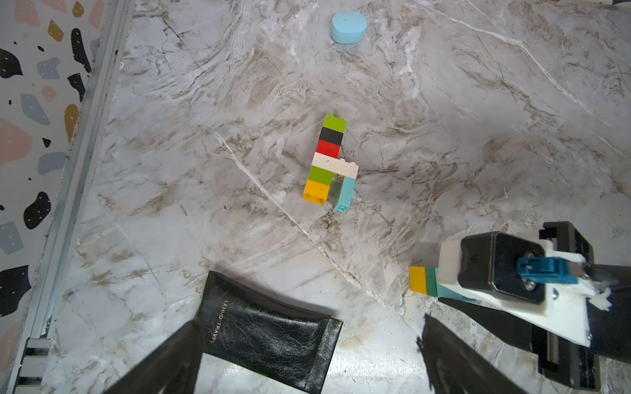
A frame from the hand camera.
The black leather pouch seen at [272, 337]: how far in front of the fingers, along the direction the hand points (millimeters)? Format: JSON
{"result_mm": 110}
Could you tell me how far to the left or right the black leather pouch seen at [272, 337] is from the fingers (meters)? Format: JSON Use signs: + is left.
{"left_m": 0.047}
